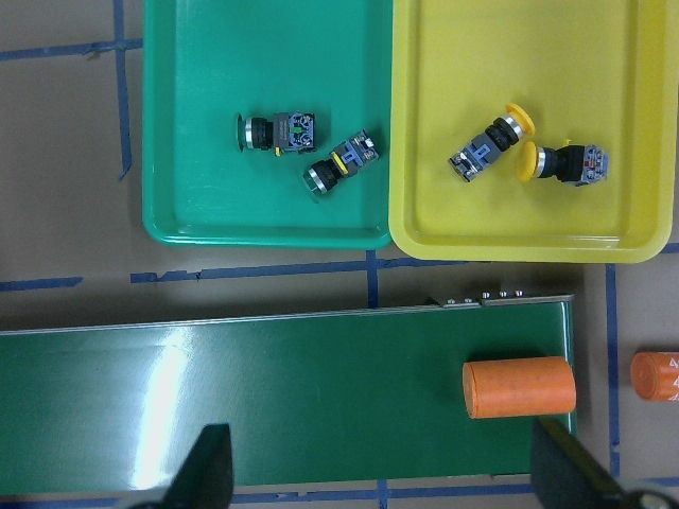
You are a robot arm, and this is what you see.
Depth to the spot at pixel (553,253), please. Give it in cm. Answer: 46.4 cm.
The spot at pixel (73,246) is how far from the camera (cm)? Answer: 51.3 cm.
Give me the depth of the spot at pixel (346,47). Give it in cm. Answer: 49.0 cm.
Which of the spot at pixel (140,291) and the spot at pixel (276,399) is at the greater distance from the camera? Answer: The spot at pixel (140,291).
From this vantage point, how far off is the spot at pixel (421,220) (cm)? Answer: 49.5 cm.
